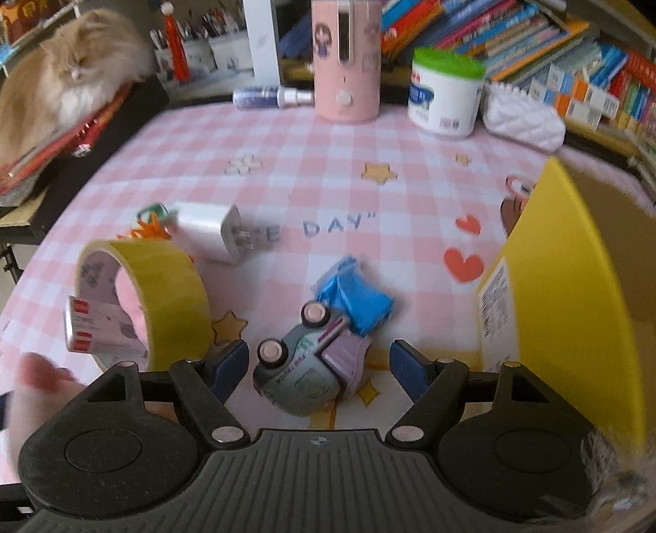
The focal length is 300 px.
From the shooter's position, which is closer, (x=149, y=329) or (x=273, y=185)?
(x=149, y=329)

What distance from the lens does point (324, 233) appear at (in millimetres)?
250

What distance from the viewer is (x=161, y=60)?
1.660 ft

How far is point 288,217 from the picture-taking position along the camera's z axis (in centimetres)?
26.3

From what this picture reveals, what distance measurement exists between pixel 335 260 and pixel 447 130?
0.805 feet

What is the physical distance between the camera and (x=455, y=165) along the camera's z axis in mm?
307

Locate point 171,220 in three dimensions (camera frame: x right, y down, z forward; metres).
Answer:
(-0.106, -0.038, 0.207)

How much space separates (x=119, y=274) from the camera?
0.546 feet

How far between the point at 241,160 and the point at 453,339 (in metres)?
0.28

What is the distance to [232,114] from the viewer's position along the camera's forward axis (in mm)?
408

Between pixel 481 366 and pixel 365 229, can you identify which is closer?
pixel 481 366

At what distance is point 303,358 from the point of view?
0.15 meters

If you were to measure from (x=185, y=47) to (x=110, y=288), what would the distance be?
2.094 ft

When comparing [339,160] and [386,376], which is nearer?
[386,376]

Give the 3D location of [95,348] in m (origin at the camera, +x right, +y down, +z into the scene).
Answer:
(-0.130, 0.044, 0.143)

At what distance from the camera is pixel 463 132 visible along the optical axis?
0.33m

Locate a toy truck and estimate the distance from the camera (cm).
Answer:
(312, 365), 14.5 cm
